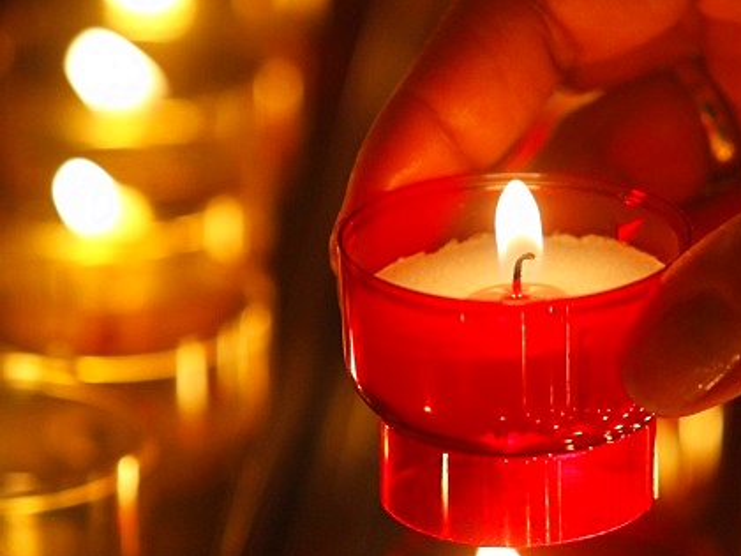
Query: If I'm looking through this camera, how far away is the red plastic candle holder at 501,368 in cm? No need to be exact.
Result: 58
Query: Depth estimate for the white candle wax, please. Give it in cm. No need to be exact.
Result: 62
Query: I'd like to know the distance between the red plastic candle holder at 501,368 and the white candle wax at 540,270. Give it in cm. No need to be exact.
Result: 5
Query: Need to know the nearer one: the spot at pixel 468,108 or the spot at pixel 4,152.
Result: spot at pixel 468,108
